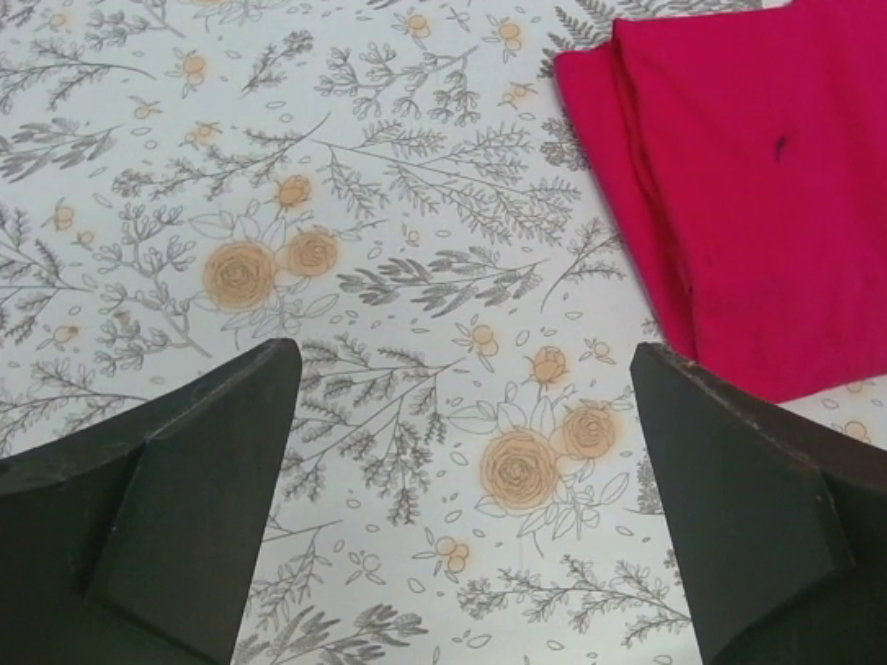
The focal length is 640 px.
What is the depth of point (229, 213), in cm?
35.9
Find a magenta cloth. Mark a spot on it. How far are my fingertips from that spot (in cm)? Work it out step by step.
Where the fingertips would meet: pixel (464, 356), depth ≈ 14.9 cm
Magenta cloth: pixel (797, 159), depth ≈ 35.4 cm
Forward = object depth - fingertip depth = 35.4 - 14.9 = 20.5 cm
Right of the fingertips ≈ 18.3 cm
Down from the fingertips ≈ -8.4 cm
Total distance = sqrt(forward^2 + right^2 + down^2) = sqrt(20.5^2 + 18.3^2 + (-8.4)^2) = 28.7 cm
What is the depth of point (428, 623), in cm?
30.2
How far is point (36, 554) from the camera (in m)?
0.06
